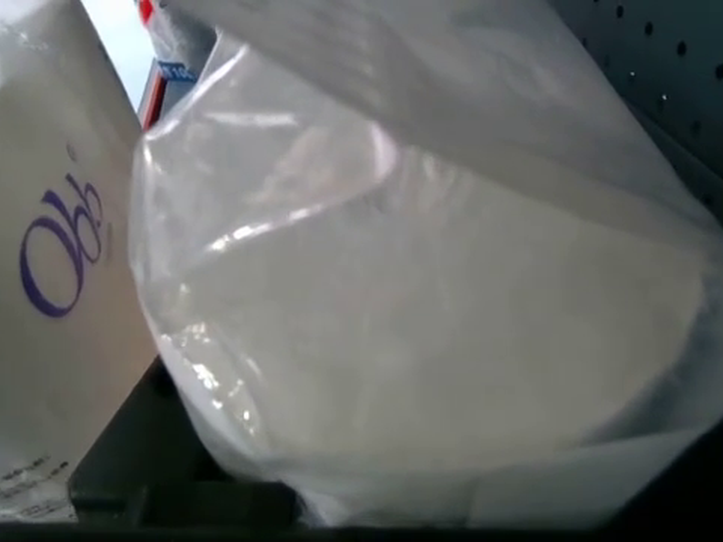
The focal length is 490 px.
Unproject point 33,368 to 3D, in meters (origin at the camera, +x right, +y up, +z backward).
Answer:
(-0.076, -0.022, -0.113)

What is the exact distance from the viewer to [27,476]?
4.78 inches

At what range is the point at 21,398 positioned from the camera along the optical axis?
0.368ft

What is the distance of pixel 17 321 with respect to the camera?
0.107 m

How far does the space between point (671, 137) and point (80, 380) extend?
0.287 m

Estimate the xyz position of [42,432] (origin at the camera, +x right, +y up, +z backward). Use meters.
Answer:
(-0.077, -0.039, -0.119)

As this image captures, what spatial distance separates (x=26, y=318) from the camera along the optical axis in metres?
0.109

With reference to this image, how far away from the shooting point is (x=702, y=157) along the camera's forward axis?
24.5cm

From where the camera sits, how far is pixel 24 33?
0.130 m

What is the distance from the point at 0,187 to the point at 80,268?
0.097ft

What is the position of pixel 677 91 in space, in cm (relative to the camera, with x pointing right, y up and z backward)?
(15.9, 9.1, -24.8)

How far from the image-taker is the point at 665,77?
0.253 m

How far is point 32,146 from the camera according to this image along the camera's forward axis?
114mm

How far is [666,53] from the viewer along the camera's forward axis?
0.248 meters
